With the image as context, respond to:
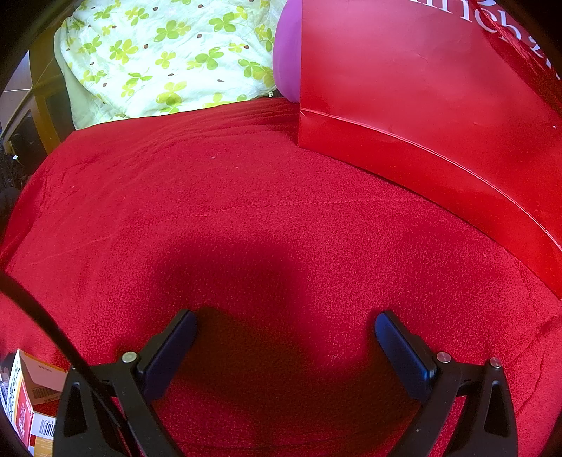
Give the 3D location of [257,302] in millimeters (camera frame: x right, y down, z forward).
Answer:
(-14, 29, 113)

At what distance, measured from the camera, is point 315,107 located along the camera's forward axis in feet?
0.511

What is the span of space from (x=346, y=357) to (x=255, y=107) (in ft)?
1.465

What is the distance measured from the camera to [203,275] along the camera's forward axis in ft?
0.407

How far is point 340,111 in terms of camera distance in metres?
0.146

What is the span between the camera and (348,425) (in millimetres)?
71

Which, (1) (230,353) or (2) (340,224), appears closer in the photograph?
(1) (230,353)

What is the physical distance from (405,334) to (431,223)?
4.04 inches

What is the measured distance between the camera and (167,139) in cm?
29.9

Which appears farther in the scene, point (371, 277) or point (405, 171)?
point (405, 171)

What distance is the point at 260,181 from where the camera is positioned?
0.180m

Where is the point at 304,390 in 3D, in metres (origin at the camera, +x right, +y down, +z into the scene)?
(0.009, 0.066, 0.085)

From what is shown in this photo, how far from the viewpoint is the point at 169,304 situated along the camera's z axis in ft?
0.368

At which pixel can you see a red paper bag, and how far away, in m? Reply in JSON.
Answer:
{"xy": [439, 105], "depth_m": 0.094}

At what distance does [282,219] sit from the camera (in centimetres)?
15.0

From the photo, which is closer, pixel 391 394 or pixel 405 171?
pixel 391 394

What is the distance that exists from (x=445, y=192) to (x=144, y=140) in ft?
1.621

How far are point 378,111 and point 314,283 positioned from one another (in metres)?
0.133
